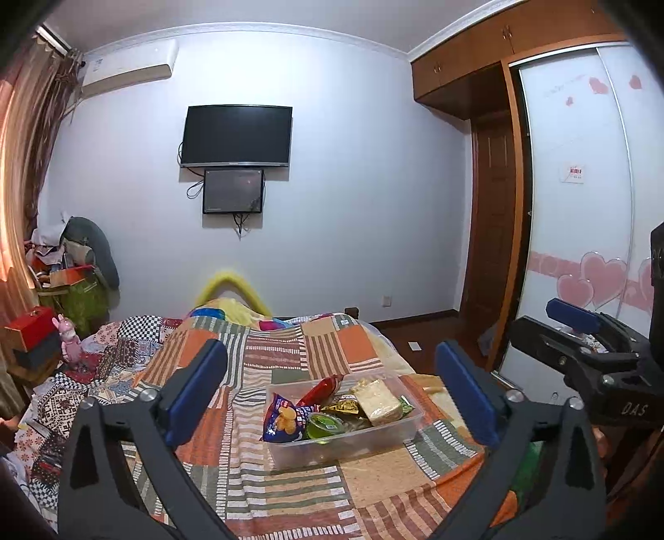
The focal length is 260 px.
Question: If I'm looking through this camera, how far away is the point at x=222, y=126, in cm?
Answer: 133.7 cm

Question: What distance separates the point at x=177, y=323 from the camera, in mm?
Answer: 1002 mm

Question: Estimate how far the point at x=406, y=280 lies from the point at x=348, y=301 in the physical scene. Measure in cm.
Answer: 55.1 cm

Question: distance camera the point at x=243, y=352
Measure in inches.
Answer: 28.8 in

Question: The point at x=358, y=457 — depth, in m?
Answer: 0.337 m

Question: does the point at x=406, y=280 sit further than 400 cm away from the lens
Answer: no

